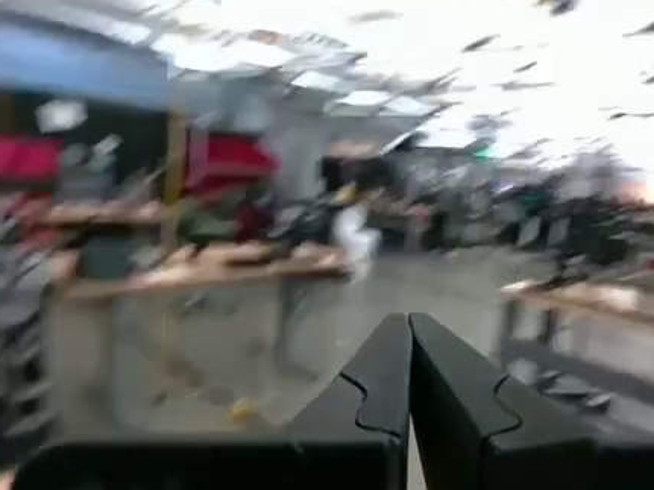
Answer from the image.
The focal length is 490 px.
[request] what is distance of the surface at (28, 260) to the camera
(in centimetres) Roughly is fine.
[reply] 218 cm.
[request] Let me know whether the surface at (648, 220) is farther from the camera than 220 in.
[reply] No.
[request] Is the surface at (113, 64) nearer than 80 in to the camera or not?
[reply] No.
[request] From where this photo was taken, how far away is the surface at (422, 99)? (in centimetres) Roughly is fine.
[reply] 537 cm.
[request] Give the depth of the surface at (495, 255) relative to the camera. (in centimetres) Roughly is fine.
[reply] 543 cm.
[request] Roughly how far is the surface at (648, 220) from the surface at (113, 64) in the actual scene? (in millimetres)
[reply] 5204 mm.
